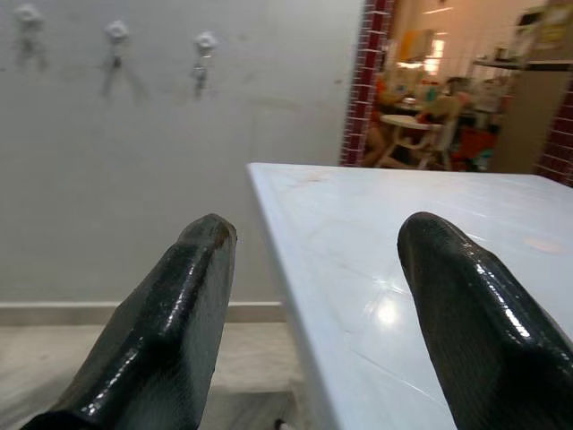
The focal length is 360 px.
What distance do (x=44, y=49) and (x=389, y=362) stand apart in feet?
3.788

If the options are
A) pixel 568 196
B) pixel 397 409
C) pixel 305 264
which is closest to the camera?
pixel 397 409

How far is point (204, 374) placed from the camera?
74 millimetres

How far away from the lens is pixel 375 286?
368 millimetres

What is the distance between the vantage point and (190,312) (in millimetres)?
63

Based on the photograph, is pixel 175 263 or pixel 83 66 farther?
pixel 83 66

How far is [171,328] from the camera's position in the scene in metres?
0.059

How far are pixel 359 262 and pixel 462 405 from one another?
34.4 cm

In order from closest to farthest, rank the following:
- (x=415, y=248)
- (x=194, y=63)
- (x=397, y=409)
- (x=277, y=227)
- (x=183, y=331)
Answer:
(x=183, y=331), (x=415, y=248), (x=397, y=409), (x=277, y=227), (x=194, y=63)

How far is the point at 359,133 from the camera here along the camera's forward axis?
116.7 centimetres

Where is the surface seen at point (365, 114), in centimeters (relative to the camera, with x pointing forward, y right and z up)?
(114.9, 25.8, 30.5)

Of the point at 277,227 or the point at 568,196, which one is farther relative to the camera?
the point at 568,196

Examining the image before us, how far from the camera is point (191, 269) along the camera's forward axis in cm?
7.0

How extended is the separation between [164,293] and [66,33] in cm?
117.7

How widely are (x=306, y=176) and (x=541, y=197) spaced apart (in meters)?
0.571

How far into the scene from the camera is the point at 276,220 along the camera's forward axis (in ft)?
1.647

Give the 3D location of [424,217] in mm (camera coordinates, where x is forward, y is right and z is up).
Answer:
(98, 38, -2)

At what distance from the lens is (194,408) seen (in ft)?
0.228

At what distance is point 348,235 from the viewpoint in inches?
18.88

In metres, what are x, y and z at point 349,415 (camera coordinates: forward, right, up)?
(0.222, 0.040, -0.126)

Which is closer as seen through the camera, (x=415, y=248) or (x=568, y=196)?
(x=415, y=248)

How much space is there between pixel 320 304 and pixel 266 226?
0.589ft

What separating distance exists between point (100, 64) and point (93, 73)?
3.3 cm
